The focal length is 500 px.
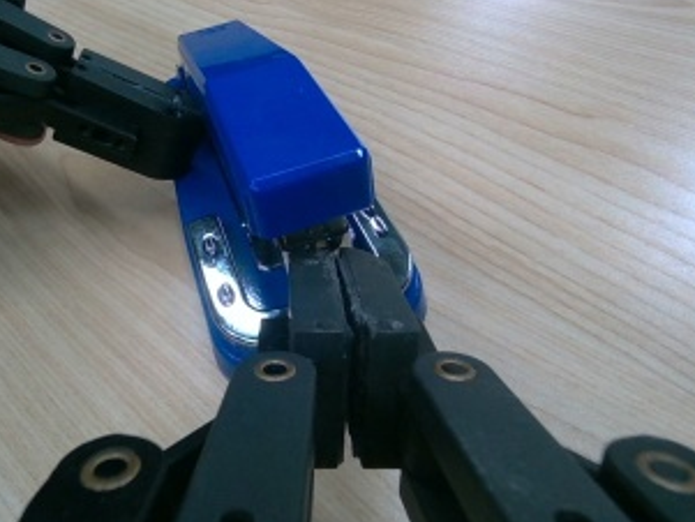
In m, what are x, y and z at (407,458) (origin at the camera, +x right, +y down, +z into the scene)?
(0.008, 0.029, 0.074)

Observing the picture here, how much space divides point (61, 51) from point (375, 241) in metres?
0.102

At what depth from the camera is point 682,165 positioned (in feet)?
0.565

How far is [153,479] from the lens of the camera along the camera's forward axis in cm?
5.2

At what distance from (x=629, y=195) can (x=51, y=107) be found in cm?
17.1

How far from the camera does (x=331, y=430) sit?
0.075 metres

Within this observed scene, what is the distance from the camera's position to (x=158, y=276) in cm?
14.7

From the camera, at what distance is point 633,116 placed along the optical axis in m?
0.188

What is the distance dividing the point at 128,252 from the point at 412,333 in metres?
0.113

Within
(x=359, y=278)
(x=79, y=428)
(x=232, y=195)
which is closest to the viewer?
(x=359, y=278)

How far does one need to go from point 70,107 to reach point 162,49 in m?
0.110

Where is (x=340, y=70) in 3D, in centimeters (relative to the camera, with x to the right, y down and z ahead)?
(-0.3, -7.9, 21.0)

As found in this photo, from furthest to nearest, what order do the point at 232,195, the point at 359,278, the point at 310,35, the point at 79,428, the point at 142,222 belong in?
the point at 310,35 → the point at 142,222 → the point at 232,195 → the point at 79,428 → the point at 359,278

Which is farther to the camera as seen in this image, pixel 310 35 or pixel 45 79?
pixel 310 35

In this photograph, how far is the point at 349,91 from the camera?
20.1 cm

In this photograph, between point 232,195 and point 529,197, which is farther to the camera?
point 529,197

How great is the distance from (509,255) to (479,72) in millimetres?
92

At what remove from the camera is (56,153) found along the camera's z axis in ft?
0.597

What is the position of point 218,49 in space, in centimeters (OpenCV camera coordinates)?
(-3.8, -6.2, 14.4)

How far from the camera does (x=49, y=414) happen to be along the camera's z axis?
121mm

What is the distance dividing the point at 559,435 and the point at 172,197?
0.134 metres

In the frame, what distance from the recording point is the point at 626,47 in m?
0.214

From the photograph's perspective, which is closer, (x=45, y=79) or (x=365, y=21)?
(x=45, y=79)
